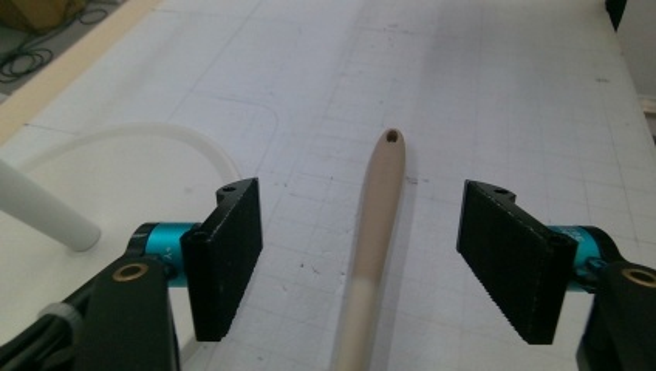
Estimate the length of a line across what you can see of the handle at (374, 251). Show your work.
Actual span ≈ 2.0 cm
Opposite edges: (353, 247), (388, 254)
Span in pixels = √((388 - 353)² + (254 - 247)²) = 36 px
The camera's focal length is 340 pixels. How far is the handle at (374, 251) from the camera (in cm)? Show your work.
Depth = focal length × actual span / span in pixels = 340 × 2.0 / 36 = 18.9 cm
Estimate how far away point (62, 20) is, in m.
1.69
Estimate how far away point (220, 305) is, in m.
0.07
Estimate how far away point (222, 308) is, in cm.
7.5
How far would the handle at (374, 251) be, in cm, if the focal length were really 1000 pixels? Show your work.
Depth = focal length × actual span / span in pixels = 1000 × 2.0 / 36 = 55.6 cm
